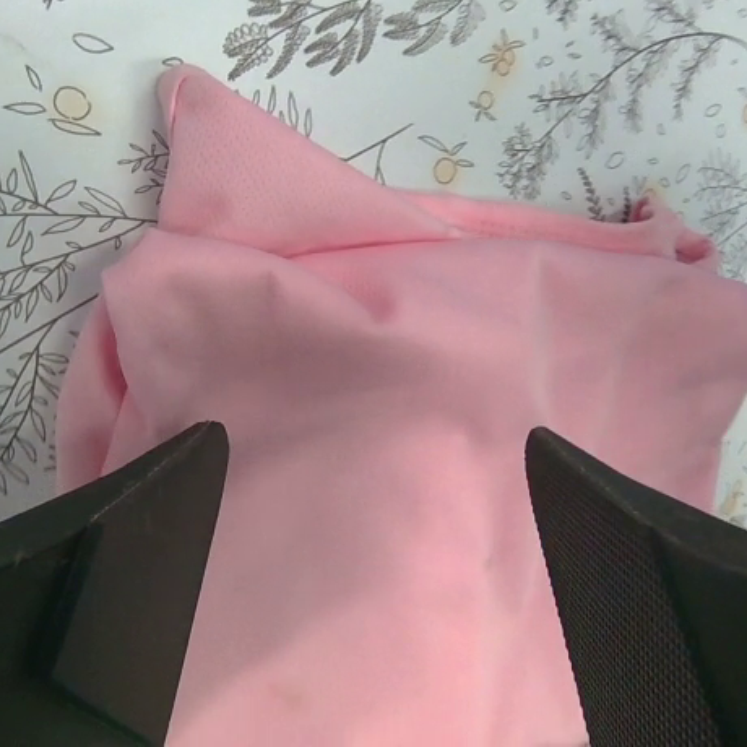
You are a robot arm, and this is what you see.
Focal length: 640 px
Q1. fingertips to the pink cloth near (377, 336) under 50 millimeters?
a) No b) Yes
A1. b

